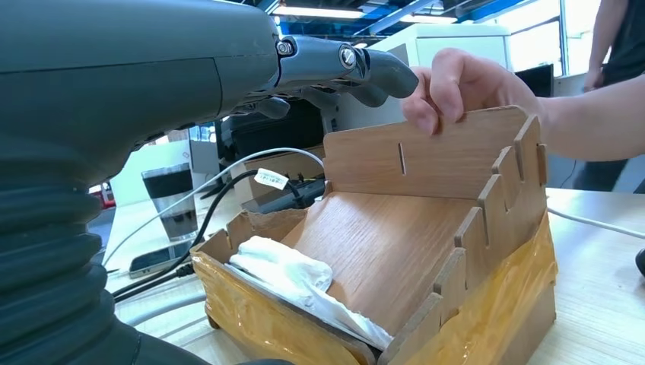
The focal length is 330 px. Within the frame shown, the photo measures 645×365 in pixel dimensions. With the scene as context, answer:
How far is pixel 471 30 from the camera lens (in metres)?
0.429

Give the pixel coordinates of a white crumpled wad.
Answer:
[293,275]

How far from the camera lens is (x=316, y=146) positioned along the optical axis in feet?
2.557
